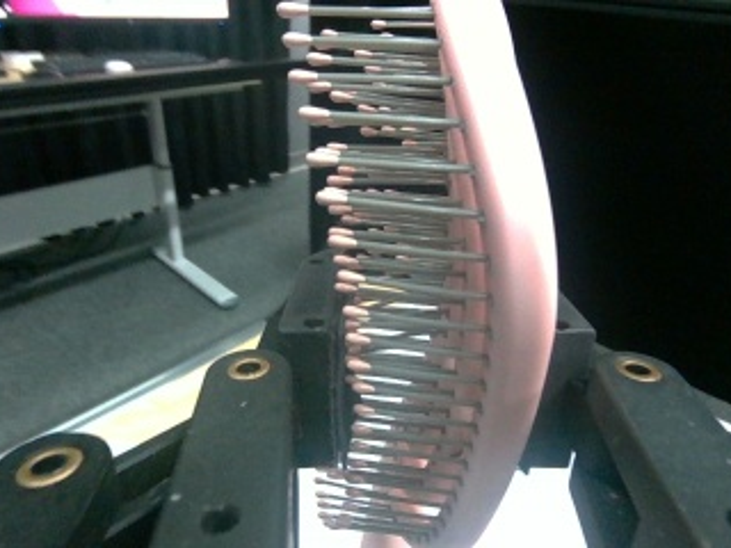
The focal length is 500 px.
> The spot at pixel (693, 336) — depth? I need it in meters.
1.064
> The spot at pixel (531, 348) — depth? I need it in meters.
0.066
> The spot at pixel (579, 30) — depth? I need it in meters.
1.046
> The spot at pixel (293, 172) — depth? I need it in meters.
2.873
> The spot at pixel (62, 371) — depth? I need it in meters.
1.398
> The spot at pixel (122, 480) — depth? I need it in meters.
0.063
